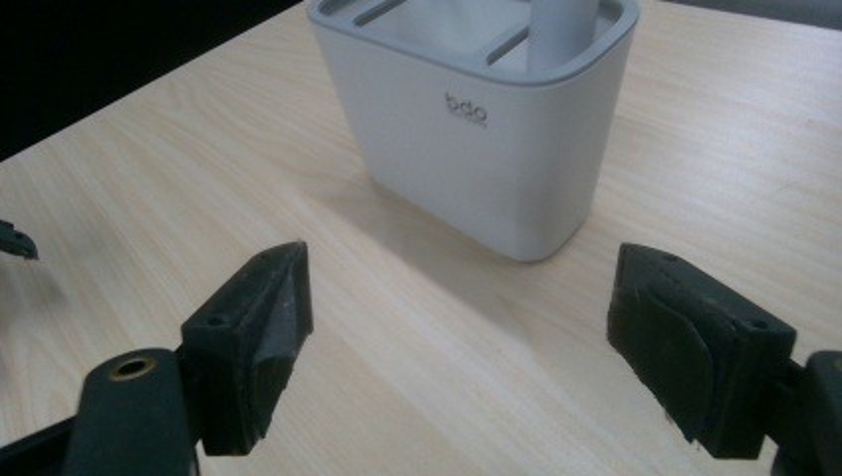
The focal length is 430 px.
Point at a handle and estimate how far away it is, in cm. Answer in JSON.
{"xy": [562, 30], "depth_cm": 15.3}
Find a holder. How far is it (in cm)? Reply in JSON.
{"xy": [477, 127], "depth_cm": 17.4}
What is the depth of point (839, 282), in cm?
20.3
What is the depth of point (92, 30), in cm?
50.9
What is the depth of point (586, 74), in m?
0.15
